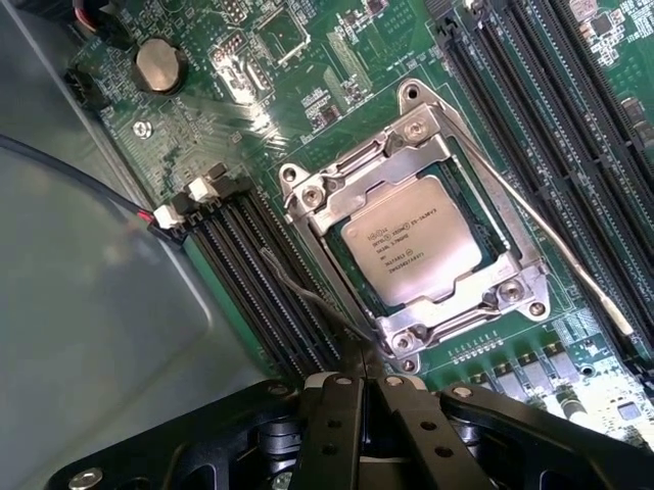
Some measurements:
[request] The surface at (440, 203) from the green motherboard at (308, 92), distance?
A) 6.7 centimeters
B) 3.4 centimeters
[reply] A
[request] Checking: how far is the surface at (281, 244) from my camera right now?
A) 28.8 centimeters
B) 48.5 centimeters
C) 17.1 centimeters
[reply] C
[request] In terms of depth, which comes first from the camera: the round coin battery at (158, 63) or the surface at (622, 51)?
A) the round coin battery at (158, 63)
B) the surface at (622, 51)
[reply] B
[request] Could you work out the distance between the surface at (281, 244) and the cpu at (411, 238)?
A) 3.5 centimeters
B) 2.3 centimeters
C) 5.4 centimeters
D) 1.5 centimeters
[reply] C
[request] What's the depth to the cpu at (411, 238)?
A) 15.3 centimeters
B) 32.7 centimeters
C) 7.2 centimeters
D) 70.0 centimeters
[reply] A
